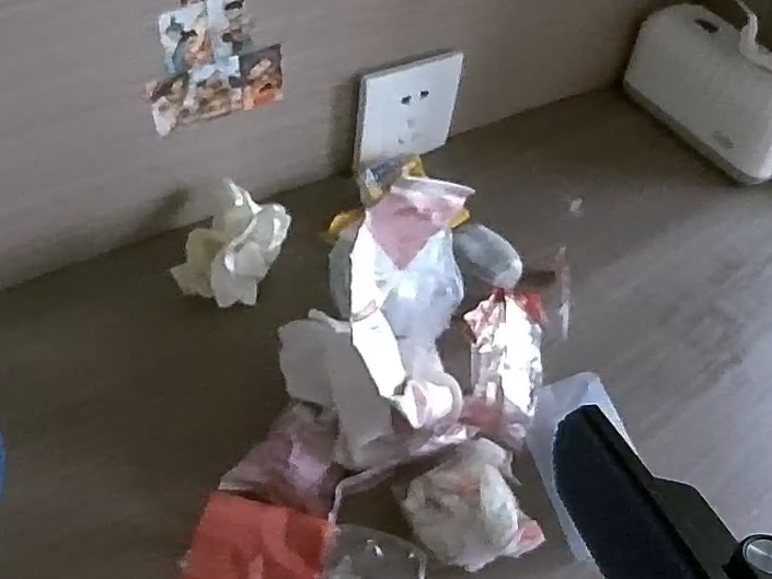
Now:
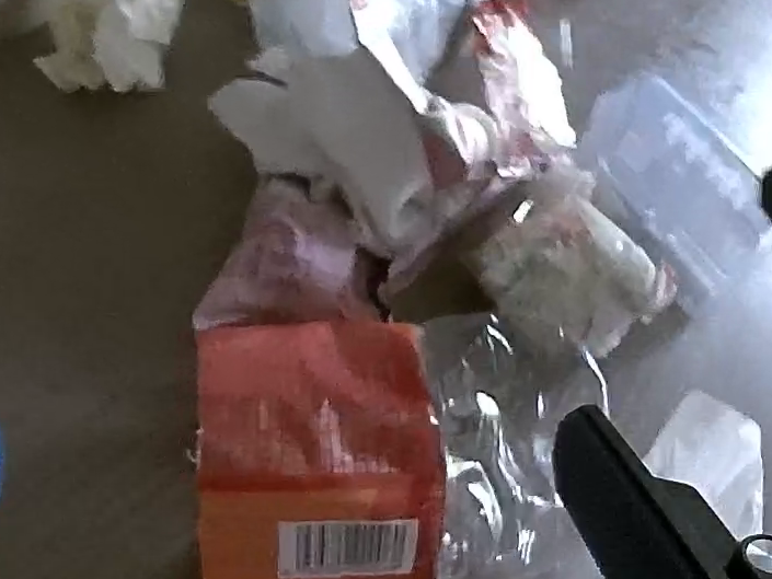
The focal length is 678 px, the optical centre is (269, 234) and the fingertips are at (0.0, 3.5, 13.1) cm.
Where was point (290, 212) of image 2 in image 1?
[297, 430]
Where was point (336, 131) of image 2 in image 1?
[340, 384]
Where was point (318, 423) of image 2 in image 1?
[252, 564]
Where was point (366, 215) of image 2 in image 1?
[344, 443]
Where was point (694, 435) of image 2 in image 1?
out of view
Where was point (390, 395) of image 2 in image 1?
[299, 561]
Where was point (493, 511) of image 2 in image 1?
out of view
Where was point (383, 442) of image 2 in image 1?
out of view
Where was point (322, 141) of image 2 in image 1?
[332, 387]
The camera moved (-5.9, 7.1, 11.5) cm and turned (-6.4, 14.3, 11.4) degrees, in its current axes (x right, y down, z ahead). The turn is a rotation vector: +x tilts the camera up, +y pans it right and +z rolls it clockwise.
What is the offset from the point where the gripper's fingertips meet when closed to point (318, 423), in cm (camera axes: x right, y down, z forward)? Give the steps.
Match in image 1: (252, 564)
Lens distortion: large, but it mostly cancels out here
Without the rotation = (252, 564) rotated by (6.4, -14.3, -11.4) degrees = (142, 496)
Disparity in x = 142 - 318 = -176 px
Pixels from centre = 142 - 269 = -127 px
Depth = (focal length * move right - pixels from centre * move ahead) / disparity = (678 * (-5.9) - (-127) * 11.5) / (-176) = (-4000.2 - (-1460.5)) / (-176) = -2539.7 / (-176) = 14.4 cm
Right of the camera = (x - centre x) * depth / focal length = (318 - 269) * 14.4 / 678 = 1.0 cm
Down from the camera = (y - centre y) * depth / focal length = (423 - 234) * 14.4 / 678 = 4.0 cm
Offset = (right, down, depth) - fingertips = (1.0, 4.0, 14.4) - (0.0, 3.5, 13.1) = (1.0, 0.5, 1.3) cm
Between the fingers? maybe
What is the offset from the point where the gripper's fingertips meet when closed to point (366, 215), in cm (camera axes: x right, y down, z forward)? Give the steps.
Match in image 1: (344, 443)
Lens distortion: small
Without the rotation = (344, 443) rotated by (6.4, -14.3, -11.4) degrees = (207, 360)
Disparity in x = 207 - 366 = -159 px
Pixels from centre = 207 - 269 = -62 px
Depth = (focal length * move right - pixels from centre * move ahead) / disparity = (678 * (-5.9) - (-62) * 11.5) / (-159) = (-4000.2 - (-713)) / (-159) = -3287.2 / (-159) = 20.7 cm
Right of the camera = (x - centre x) * depth / focal length = (366 - 269) * 20.7 / 678 = 3.0 cm
Down from the camera = (y - centre y) * depth / focal length = (215 - 234) * 20.7 / 678 = -0.6 cm
Offset = (right, down, depth) - fingertips = (3.0, -0.6, 20.7) - (0.0, 3.5, 13.1) = (3.0, -4.1, 7.6) cm
Between the fingers? no
